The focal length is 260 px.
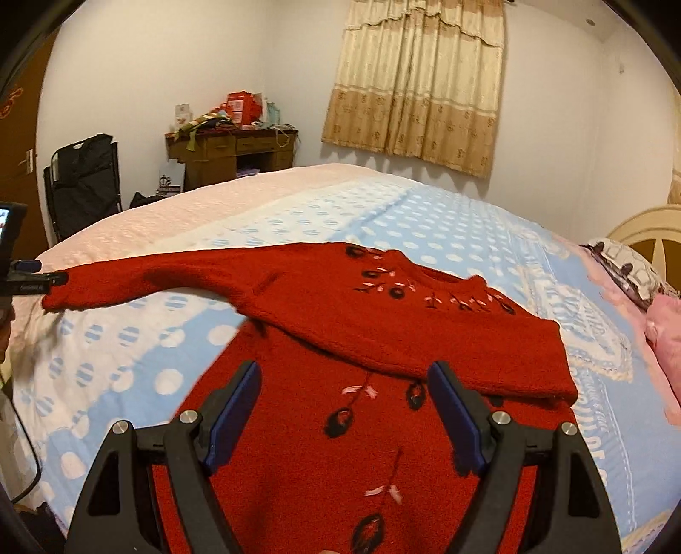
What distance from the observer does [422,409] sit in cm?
19.2

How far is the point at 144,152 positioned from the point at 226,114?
2.557 ft

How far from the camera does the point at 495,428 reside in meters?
0.062

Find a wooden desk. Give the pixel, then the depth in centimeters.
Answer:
[230,154], 164.6 centimeters

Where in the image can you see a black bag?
(83, 183)

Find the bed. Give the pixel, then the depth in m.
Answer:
[447, 230], 0.621 m

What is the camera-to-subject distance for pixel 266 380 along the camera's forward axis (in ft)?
0.654

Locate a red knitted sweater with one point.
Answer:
(375, 341)

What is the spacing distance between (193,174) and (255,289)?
72.84 inches

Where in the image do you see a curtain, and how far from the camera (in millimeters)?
[417, 85], 1601 millimeters

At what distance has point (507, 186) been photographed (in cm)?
175.3

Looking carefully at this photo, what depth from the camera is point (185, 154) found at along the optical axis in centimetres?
148.5

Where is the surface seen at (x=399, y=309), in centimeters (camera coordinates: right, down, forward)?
(6.7, 1.9, 30.7)

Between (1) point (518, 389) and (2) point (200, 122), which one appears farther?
(2) point (200, 122)

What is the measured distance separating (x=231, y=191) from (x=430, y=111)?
1.919 m

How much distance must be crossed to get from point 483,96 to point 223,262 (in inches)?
90.75

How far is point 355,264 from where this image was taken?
38.5 centimetres

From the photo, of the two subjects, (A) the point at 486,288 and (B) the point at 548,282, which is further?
(B) the point at 548,282

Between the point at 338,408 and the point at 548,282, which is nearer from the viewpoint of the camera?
the point at 338,408

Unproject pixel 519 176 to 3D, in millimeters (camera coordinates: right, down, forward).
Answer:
(1469, -983, 1662)

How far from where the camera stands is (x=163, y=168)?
160.0 cm

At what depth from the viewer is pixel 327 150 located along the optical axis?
2.286m
